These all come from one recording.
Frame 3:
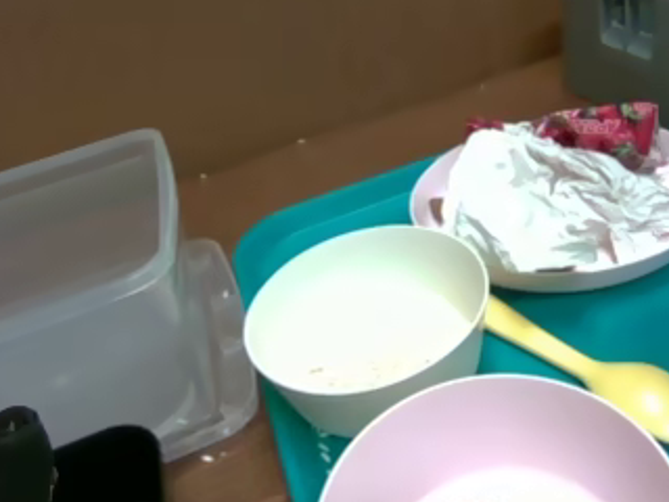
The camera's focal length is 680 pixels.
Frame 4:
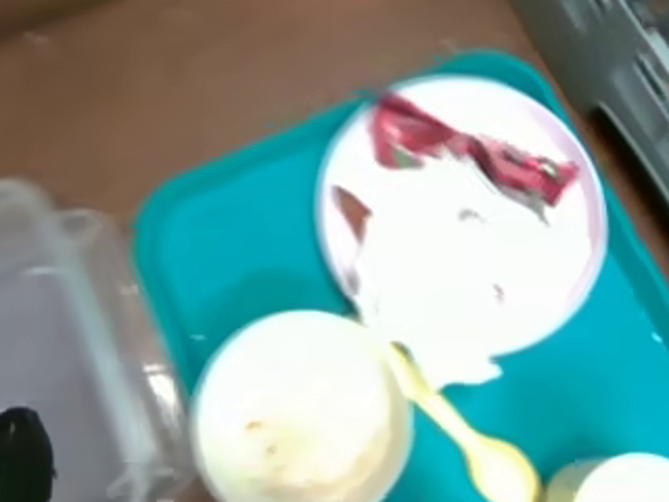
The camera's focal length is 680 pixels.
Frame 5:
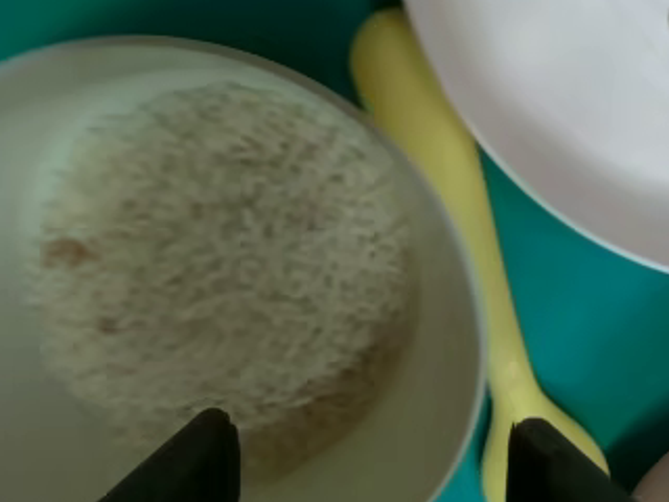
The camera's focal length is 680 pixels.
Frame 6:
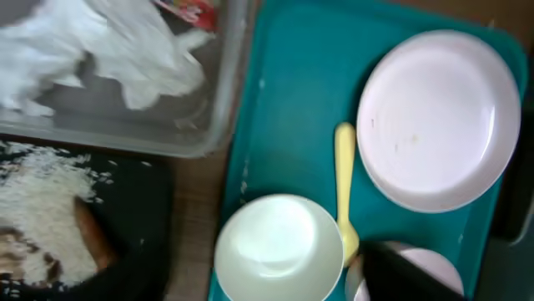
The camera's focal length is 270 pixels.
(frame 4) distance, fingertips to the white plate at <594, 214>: 389 mm
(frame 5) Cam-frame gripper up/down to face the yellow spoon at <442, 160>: up
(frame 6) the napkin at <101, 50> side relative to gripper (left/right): left
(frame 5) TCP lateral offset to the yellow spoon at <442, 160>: 16 mm to the right
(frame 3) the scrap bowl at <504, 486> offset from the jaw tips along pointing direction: 116 mm
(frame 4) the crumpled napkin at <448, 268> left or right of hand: right
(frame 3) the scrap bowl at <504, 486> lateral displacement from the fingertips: 51 mm to the right
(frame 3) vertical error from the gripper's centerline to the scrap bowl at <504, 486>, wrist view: 139 mm down
